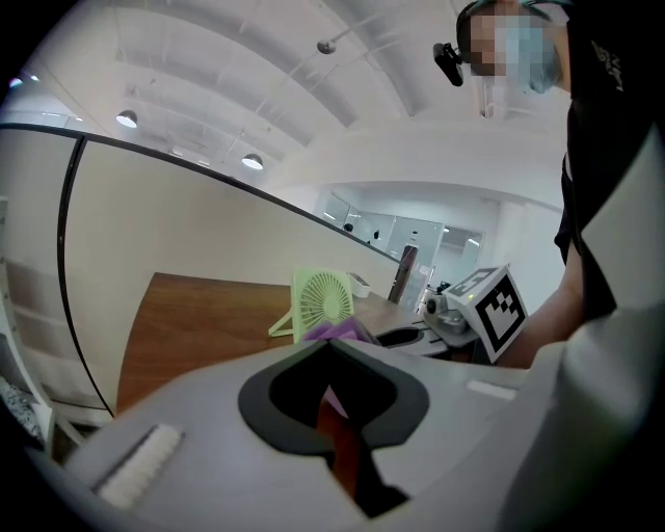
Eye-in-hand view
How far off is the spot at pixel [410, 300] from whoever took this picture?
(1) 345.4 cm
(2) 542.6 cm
(1) 345.4 cm
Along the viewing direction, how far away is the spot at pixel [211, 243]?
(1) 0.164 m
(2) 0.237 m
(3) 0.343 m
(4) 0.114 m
(3) 0.343 m
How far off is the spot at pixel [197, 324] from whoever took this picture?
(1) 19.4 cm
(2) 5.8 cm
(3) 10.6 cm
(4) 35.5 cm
(1) 19.4 cm
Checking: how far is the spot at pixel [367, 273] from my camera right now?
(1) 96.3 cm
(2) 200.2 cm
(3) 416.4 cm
(1) 96.3 cm
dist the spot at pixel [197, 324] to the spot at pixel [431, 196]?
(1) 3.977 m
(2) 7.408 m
(1) 3.977 m
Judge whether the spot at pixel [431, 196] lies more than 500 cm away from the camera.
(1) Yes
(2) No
(2) No
